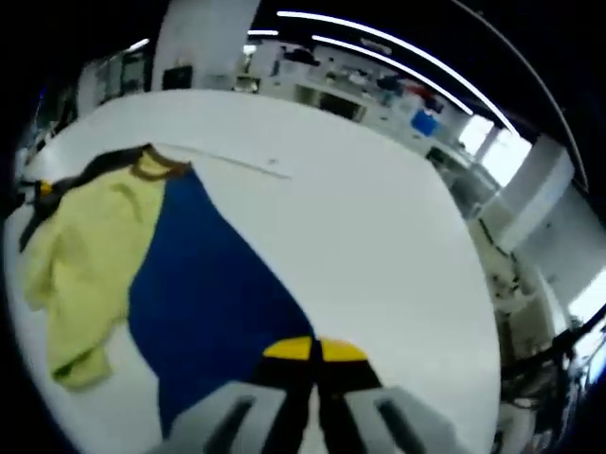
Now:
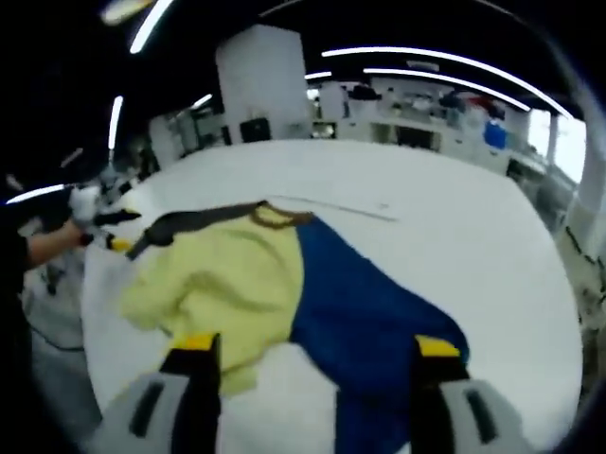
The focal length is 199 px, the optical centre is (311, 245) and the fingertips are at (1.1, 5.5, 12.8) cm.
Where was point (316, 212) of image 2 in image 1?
[194, 162]
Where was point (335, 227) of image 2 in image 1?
[205, 180]
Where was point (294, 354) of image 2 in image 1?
[127, 336]
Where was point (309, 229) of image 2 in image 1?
[180, 182]
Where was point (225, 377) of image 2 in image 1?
[75, 366]
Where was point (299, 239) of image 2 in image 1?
[164, 193]
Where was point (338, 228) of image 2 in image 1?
[208, 181]
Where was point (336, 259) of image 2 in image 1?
[194, 218]
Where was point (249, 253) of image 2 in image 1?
[114, 211]
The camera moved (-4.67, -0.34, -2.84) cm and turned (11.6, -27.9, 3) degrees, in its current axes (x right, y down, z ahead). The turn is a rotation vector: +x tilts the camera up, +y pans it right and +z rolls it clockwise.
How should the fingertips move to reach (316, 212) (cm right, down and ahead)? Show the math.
Same point in image 1: (194, 162)
Lens distortion: too large to triangulate
Depth ≈ 36.9 cm
Right of the camera ≈ 1.0 cm
Down from the camera ≈ -6.3 cm
Offset = (right, down, depth) − fingertips = (1.0, -6.3, 36.9) − (1.1, 5.5, 12.8) = (-0.1, -11.8, 24.1) cm
Between the fingers? no
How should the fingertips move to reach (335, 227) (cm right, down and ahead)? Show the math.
Same point in image 1: (205, 180)
Lens distortion: too large to triangulate
Depth ≈ 32.3 cm
Right of the camera = (x − centre x) × depth ÷ focal length = (335 − 311) × 32.3 ÷ 199 = 3.9 cm
Down from the camera = (y − centre y) × depth ÷ focal length = (227 − 245) × 32.3 ÷ 199 = -2.9 cm
Offset = (right, down, depth) − fingertips = (3.9, -2.9, 32.3) − (1.1, 5.5, 12.8) = (2.8, -8.4, 19.5) cm
Between the fingers? no
